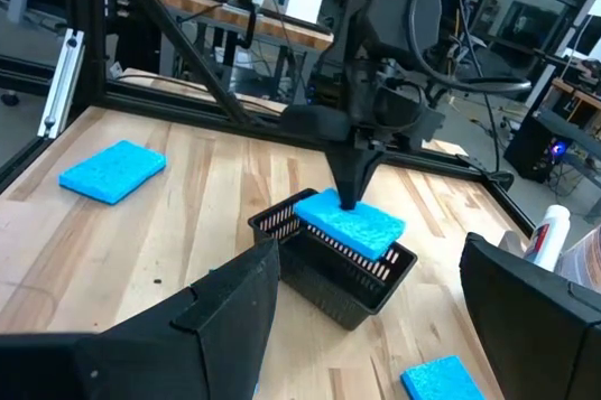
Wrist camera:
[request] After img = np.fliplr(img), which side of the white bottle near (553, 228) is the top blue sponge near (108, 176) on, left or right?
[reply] right
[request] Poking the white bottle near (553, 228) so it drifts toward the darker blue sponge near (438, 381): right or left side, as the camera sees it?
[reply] right
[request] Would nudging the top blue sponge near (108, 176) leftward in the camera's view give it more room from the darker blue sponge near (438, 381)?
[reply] yes
